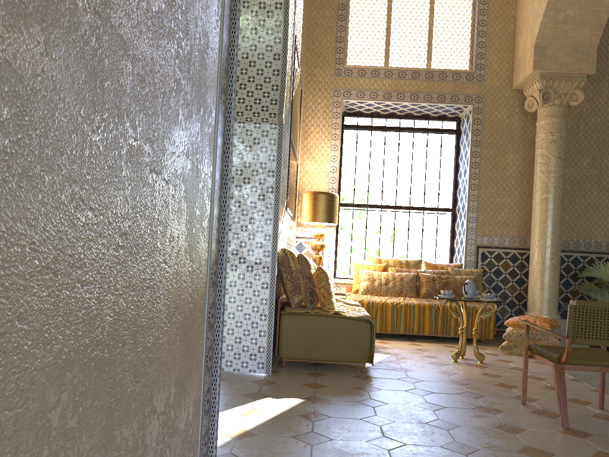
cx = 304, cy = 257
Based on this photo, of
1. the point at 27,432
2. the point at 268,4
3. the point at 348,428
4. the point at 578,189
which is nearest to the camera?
the point at 27,432

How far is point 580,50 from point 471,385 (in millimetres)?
7469

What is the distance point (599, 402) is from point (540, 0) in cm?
789

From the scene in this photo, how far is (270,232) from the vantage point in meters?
6.52

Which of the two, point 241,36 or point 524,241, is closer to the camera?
point 241,36

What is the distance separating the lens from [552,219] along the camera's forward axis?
410 inches

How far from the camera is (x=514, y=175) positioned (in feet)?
37.3

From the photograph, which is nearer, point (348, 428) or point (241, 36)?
point (348, 428)

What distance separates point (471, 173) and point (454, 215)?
1.28 meters

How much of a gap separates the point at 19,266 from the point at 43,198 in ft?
0.53

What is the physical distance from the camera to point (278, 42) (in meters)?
6.49

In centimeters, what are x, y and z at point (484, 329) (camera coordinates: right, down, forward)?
(344, 138, 1007)

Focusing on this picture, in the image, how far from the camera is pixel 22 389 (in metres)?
1.08

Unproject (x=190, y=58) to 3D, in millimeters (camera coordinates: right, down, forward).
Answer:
(-478, -839, 2210)

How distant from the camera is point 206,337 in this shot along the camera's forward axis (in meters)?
2.79

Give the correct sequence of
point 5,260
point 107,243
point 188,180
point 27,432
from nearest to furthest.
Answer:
point 5,260 → point 27,432 → point 107,243 → point 188,180

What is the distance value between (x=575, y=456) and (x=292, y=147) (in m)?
6.31

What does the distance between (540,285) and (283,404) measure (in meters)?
7.23

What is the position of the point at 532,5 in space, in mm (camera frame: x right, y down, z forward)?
(4524, -5013, 10445)

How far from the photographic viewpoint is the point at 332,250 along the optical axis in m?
11.5

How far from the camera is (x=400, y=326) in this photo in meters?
10.1

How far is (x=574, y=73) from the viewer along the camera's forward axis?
33.7ft

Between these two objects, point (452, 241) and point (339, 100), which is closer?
point (339, 100)
